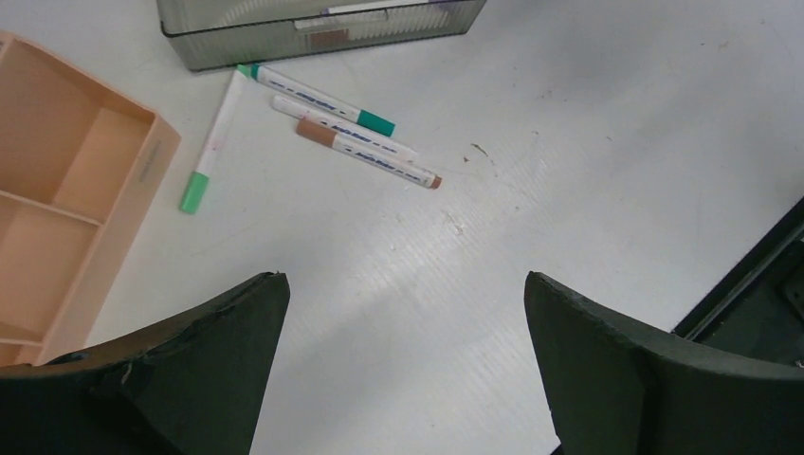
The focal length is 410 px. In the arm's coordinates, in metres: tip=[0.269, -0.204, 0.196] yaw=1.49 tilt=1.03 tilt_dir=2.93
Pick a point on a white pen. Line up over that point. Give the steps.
White pen: pixel (291, 108)
Where the gripper would land: (357, 286)
Gap right in the image ≈ -0.056 m
Gap up in the image ≈ 0.142 m
Image right, in the arm's axes = (cos(yaw), sin(yaw)) = (cos(1.49), sin(1.49)) = (0.081, 0.997)
Image up, in the arm's axes = (-sin(yaw), cos(yaw)) = (-0.997, 0.081)
Move = gap right · image right + gap up · image up = -0.056 · (0.081, 0.997) + 0.142 · (-0.997, 0.081) = (-0.146, -0.044) m
Target = tip + move = (0.269, -0.204) + (-0.146, -0.044) = (0.123, -0.248) m
Length of the move = √((-0.146)² + (-0.044)²) = 0.152 m
Lined up before the move (within 0.02 m)? 0.152 ≥ 0.02, so no
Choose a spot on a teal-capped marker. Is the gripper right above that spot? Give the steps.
Teal-capped marker: pixel (266, 76)
Where the gripper would land: (357, 286)
Gap right in the image ≈ -0.076 m
Gap up in the image ≈ 0.166 m
Image right, in the arm's axes = (cos(yaw), sin(yaw)) = (cos(1.49), sin(1.49)) = (0.081, 0.997)
Image up, in the arm's axes = (-sin(yaw), cos(yaw)) = (-0.997, 0.081)
Move = gap right · image right + gap up · image up = -0.076 · (0.081, 0.997) + 0.166 · (-0.997, 0.081) = (-0.172, -0.062) m
Target = tip + move = (0.269, -0.204) + (-0.172, -0.062) = (0.097, -0.266) m
Length of the move = √((-0.172)² + (-0.062)²) = 0.183 m
Lined up (within 0.02 m)? 0.183 ≥ 0.02, so no
